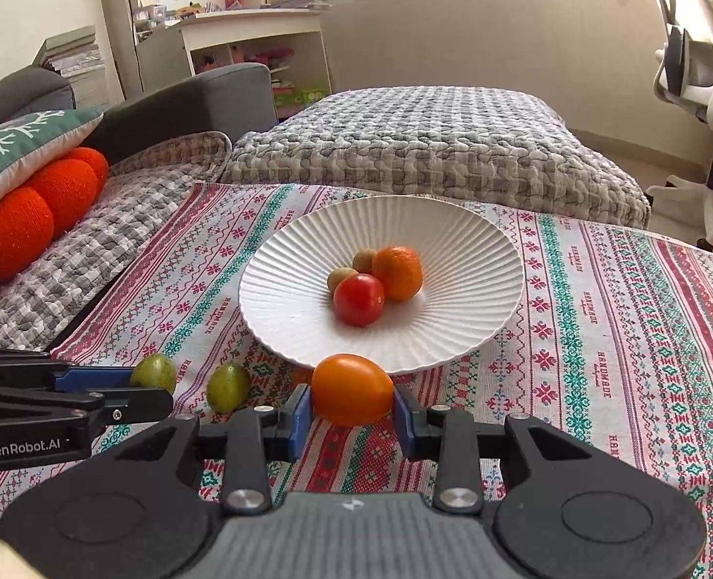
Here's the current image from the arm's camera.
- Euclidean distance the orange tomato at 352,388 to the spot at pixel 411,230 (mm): 220
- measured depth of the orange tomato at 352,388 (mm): 134
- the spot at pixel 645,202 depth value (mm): 354
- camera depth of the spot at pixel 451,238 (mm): 304
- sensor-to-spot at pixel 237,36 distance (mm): 1050
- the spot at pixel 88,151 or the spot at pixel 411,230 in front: spot at pixel 411,230
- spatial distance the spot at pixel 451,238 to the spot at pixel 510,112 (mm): 391
